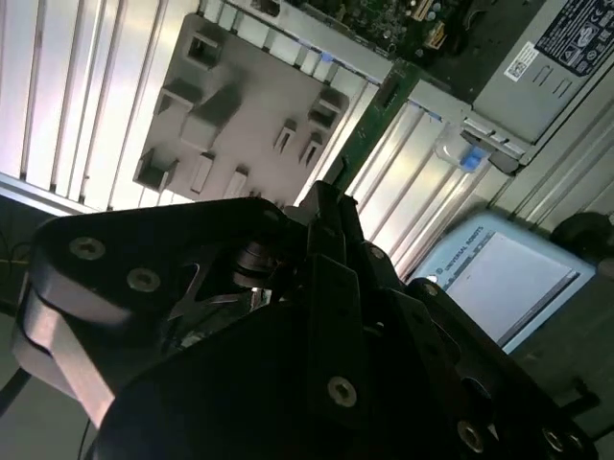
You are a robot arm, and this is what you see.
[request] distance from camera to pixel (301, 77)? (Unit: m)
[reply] 0.439 metres
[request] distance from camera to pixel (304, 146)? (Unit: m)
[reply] 0.478 metres
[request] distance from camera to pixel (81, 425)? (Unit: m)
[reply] 1.558 metres
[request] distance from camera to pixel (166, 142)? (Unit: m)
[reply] 0.480 metres
